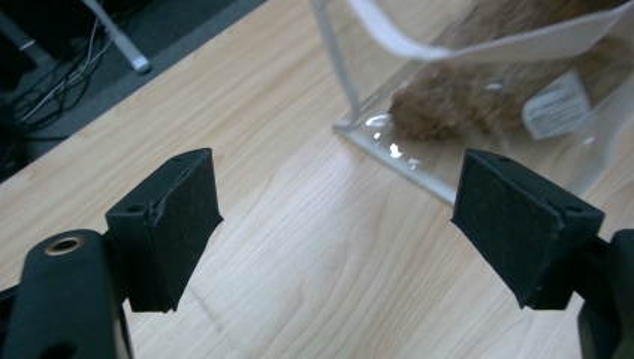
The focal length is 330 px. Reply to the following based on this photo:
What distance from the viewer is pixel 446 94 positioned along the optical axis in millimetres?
259

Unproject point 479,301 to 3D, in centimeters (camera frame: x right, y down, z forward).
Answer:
(11.7, 8.7, 23.2)

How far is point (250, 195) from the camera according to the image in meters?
0.311

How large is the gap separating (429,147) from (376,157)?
0.051m

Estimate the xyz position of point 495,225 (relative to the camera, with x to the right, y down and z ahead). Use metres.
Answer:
(0.047, 0.012, 0.085)

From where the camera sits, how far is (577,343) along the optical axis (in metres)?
0.210

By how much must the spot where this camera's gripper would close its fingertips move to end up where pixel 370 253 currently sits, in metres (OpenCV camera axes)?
(0.038, 0.064, 0.155)

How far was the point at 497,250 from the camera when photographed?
0.278 ft

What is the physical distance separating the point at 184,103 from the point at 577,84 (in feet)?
1.249

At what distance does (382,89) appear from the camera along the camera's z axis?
0.350 metres

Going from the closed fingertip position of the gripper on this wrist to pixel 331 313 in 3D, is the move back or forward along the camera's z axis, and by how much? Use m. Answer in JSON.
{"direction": "forward", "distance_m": 0.136}

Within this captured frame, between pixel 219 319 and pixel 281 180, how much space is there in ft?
0.432

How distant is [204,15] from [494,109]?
1.856 metres

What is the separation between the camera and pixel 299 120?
0.351 metres

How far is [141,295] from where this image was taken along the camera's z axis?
0.238ft

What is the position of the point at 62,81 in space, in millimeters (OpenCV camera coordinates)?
(-1264, -488, 1594)

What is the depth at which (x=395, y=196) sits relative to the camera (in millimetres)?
286

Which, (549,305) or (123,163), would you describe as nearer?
(549,305)

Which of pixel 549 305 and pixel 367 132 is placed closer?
pixel 549 305

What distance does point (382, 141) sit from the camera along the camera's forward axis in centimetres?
31.5

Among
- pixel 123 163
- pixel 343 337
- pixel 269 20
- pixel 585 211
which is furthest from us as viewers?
pixel 269 20

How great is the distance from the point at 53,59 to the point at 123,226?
222.3 centimetres

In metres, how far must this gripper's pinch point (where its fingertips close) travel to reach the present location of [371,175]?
0.198

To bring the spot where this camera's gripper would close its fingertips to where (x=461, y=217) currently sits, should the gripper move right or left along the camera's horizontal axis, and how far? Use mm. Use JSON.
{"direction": "right", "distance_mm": 40}

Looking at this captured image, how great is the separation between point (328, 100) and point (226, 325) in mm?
242

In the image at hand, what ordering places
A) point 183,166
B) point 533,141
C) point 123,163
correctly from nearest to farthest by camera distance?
point 183,166 < point 533,141 < point 123,163
